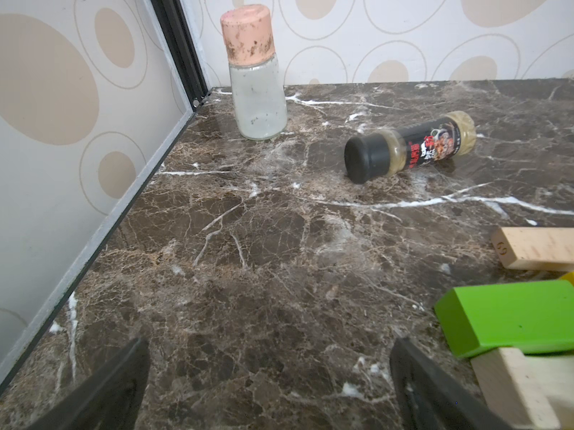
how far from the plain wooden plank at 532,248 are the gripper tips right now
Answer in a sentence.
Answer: The plain wooden plank at 532,248 lies roughly 188 mm from the fingertips.
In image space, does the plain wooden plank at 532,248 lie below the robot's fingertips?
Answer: No.
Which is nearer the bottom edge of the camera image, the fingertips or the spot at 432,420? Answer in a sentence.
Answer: The spot at 432,420 is closer to the bottom edge than the fingertips.
